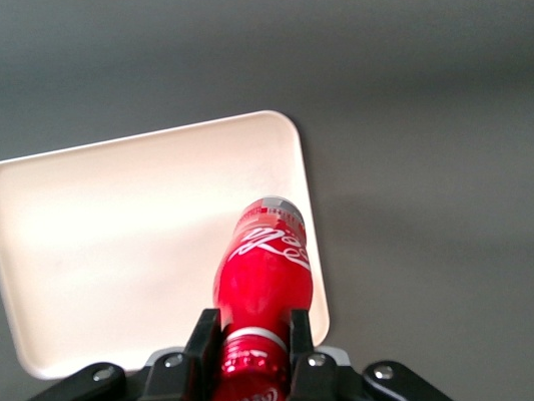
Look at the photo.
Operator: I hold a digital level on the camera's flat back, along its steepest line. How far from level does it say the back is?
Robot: 9°.
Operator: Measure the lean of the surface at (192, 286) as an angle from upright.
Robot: 90°.
